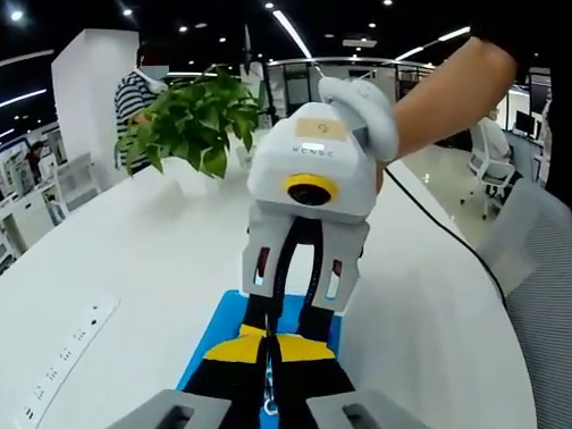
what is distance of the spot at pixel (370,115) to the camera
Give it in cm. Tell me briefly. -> About 11.4 cm from the camera.
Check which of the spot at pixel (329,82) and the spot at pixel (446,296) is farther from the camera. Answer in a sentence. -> The spot at pixel (446,296) is more distant.
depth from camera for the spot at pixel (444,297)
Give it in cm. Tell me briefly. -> 25.9 cm, roughly.
